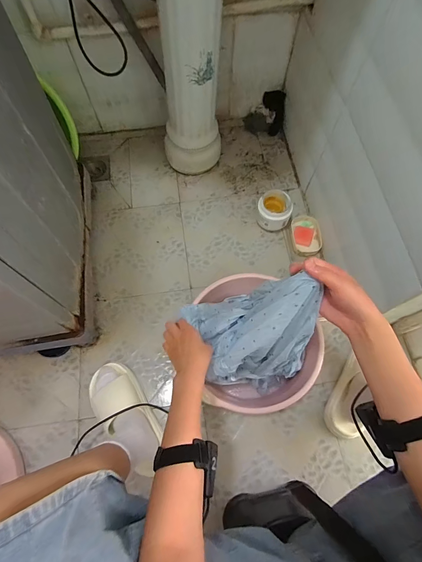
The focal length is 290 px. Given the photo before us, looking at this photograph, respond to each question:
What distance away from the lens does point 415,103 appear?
46.9 cm

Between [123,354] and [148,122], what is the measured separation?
0.805 meters

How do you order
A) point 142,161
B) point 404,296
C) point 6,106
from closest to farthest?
point 6,106 < point 404,296 < point 142,161

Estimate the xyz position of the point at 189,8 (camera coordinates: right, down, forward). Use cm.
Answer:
(-4.1, -52.5, 58.6)

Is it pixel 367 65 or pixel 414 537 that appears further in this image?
pixel 367 65

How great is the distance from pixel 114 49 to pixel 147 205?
0.411 m

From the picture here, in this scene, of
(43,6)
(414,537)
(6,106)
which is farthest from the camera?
(43,6)

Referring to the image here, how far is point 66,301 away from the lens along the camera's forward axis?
0.629 metres

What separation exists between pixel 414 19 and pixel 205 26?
38.1 cm

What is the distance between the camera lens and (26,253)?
48.6cm

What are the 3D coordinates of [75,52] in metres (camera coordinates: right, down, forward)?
(-0.377, -0.631, 0.834)

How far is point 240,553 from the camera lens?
0.359m

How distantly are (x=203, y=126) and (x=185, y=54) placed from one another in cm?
20.3

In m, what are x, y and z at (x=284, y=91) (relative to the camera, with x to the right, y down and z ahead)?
(0.252, -0.648, 1.023)

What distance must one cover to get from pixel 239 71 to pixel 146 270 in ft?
2.299

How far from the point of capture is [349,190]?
0.684m

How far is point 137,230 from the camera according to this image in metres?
0.895

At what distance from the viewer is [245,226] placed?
0.902 metres

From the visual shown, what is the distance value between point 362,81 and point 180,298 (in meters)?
0.632

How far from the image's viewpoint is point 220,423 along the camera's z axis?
2.177 feet

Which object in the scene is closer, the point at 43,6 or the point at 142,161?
the point at 43,6

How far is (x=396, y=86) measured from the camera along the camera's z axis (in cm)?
50.4

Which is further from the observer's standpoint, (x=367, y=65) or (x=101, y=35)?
(x=101, y=35)
